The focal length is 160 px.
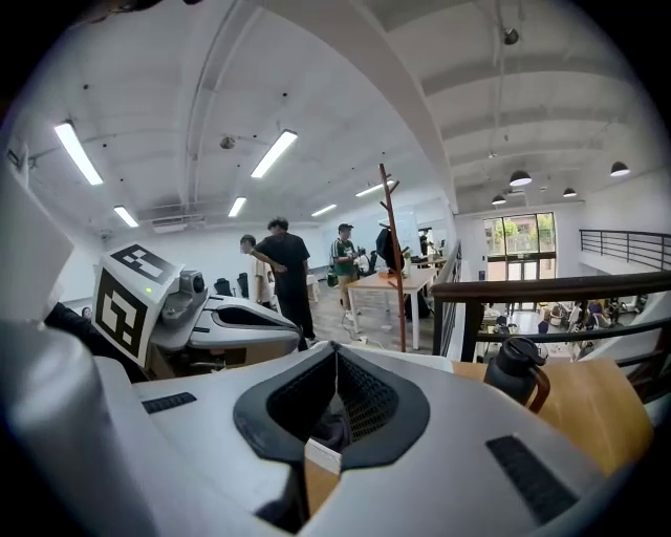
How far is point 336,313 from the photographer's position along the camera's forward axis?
3172 mm

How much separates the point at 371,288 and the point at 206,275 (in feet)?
16.242

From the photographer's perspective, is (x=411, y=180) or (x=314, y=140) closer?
(x=314, y=140)

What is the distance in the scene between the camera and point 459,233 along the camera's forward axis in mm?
5630

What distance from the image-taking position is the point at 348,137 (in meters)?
2.772

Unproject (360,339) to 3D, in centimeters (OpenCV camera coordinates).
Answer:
(30.6, 95.7, 204.2)

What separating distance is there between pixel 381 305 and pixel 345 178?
407.0 cm

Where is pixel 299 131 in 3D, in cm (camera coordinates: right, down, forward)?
(-71.2, -255.7, 233.3)

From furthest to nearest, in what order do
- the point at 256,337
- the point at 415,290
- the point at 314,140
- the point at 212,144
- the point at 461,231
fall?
the point at 461,231 > the point at 314,140 > the point at 212,144 > the point at 415,290 > the point at 256,337

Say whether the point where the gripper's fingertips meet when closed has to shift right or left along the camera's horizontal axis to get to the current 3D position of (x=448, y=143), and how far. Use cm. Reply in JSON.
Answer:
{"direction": "right", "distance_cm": 268.1}

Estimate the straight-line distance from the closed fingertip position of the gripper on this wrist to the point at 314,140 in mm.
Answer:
3740

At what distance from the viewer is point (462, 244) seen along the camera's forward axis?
5.640 m

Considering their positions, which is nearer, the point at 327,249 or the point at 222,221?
the point at 222,221

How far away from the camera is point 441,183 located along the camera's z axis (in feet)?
7.421

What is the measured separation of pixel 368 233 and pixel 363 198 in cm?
124.1

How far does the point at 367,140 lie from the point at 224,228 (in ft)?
15.796

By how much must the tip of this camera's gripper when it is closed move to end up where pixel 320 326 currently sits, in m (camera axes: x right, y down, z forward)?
(-0.298, 0.950, 2.550)

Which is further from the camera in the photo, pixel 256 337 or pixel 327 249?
pixel 327 249

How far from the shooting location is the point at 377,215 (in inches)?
202.57

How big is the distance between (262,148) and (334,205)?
3.218 metres

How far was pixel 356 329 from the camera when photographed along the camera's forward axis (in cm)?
223.1

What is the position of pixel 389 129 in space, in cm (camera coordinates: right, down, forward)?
(108.9, -294.7, 258.7)

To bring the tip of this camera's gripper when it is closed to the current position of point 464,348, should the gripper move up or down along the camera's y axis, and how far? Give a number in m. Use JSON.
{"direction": "down", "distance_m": 0.295}

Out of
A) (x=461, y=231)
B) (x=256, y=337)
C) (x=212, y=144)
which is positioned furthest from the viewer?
(x=461, y=231)

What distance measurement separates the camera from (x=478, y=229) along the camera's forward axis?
5095 millimetres

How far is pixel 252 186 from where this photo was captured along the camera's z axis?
375.8 centimetres

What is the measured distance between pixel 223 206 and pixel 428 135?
527.2 cm
